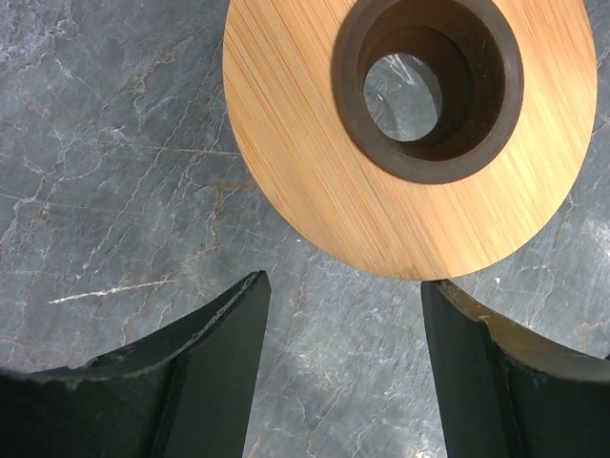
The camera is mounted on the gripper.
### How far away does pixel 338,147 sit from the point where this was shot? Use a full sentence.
From the look of it, pixel 338,147 is 4.6 inches from the camera.

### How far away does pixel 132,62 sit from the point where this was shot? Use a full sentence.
From the look of it, pixel 132,62 is 9.5 inches from the camera.

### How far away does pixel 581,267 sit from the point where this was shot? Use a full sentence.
From the look of it, pixel 581,267 is 11.7 inches from the camera.

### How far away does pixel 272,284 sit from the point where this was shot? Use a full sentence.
From the look of it, pixel 272,284 is 10.4 inches from the camera.

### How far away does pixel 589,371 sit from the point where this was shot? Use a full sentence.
From the look of it, pixel 589,371 is 2.3 inches from the camera.

